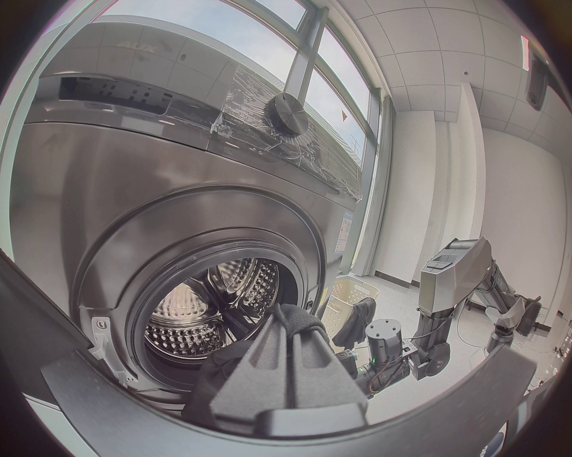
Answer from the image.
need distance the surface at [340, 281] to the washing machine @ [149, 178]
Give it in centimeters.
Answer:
104.1
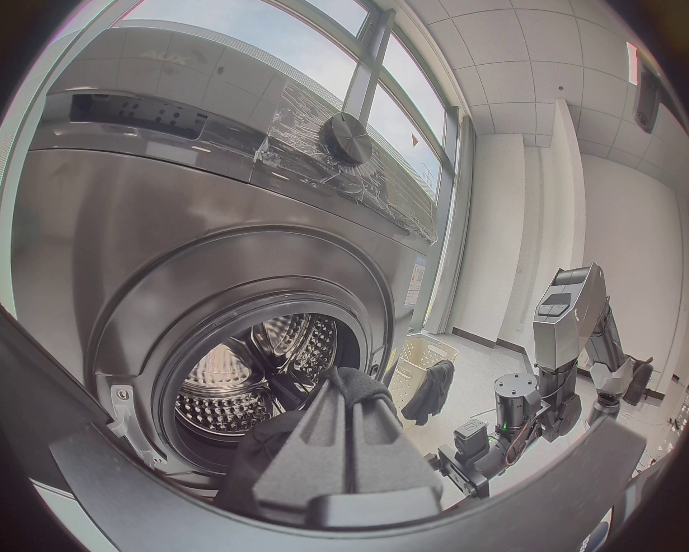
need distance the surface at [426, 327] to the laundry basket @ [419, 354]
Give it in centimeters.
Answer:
121.2
